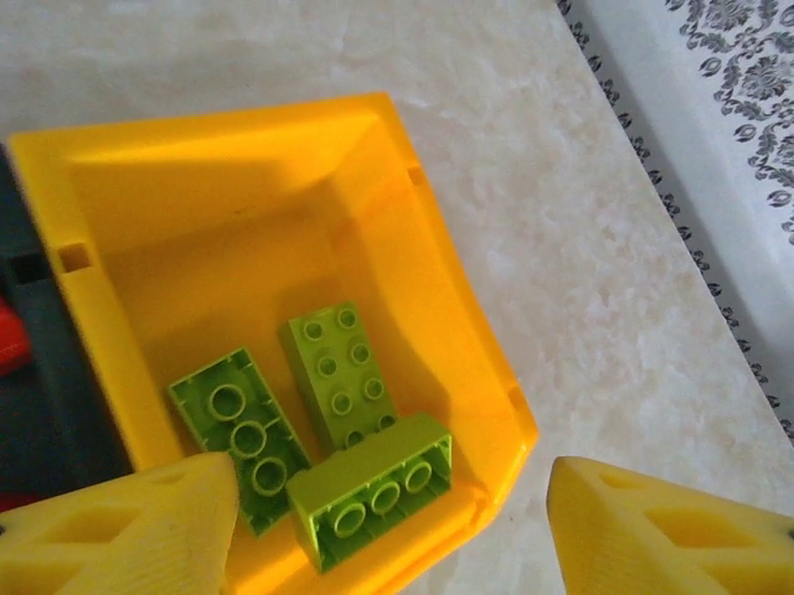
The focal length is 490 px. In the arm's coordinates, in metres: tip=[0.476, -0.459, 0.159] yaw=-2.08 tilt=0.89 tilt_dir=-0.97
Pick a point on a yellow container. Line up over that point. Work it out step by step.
Yellow container: at (422, 279)
Where the gripper would land: (258, 469)
Error right in the image ≈ 0.046 m
Error up in the image ≈ 0.069 m
Image right, in the arm's axes = (cos(yaw), sin(yaw)) = (cos(-2.08), sin(-2.08)) = (-0.487, -0.873)
Image up, in the arm's axes = (-sin(yaw), cos(yaw)) = (0.873, -0.487)
Move = error right × image right + error up × image up = 0.046 × (-0.487, -0.873) + 0.069 × (0.873, -0.487) = (0.038, -0.074) m
Target = tip + move = (0.476, -0.459) + (0.038, -0.074) = (0.514, -0.533) m
Distance to move = √(0.038² + (-0.074)²) = 0.083 m
Lined up already (within 0.02 m)? 0.083 ≥ 0.02, so no
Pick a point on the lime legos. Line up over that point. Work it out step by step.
Lime legos: at (335, 372)
Where the gripper would land: (258, 469)
Error right in the image ≈ 0.028 m
Error up in the image ≈ 0.038 m
Image right, in the arm's axes = (cos(yaw), sin(yaw)) = (cos(-2.08), sin(-2.08)) = (-0.487, -0.873)
Image up, in the arm's axes = (-sin(yaw), cos(yaw)) = (0.873, -0.487)
Move = error right × image right + error up × image up = 0.028 × (-0.487, -0.873) + 0.038 × (0.873, -0.487) = (0.020, -0.043) m
Target = tip + move = (0.476, -0.459) + (0.020, -0.043) = (0.496, -0.502) m
Distance to move = √(0.020² + (-0.043)²) = 0.047 m
Lined up already (within 0.02 m)? 0.047 ≥ 0.02, so no
